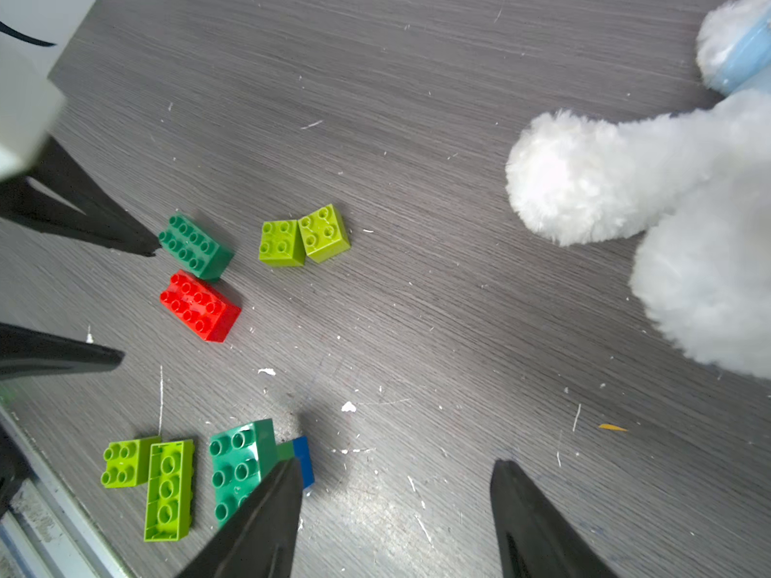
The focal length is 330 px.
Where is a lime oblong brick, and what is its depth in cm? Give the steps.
Location: (323, 232)
Edge pixels: (313, 212), (333, 255)
Apparent size = √((333 − 313)² + (255 − 212)²) = 47 px
True size ≈ 3.6 cm
Distance from the camera = focal length × true size ÷ apparent size = 330 × 3.6 ÷ 47 = 25.3 cm
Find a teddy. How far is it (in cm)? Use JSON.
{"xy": [749, 184], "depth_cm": 10.3}
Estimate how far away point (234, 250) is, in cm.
30.0
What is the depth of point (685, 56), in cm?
23.8
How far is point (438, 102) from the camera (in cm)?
28.1
